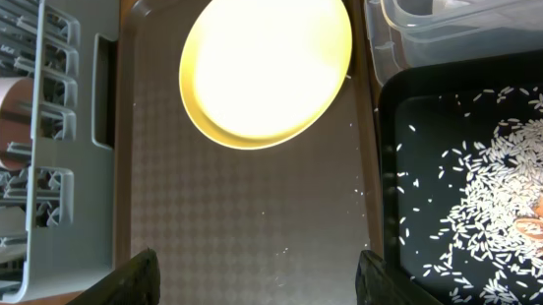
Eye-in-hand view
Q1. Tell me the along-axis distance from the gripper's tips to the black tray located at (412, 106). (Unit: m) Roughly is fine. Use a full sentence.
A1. The forward distance from the fingertips along the gripper's pointing direction to the black tray located at (412, 106) is 0.19 m.

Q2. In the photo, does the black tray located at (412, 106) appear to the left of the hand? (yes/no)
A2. No

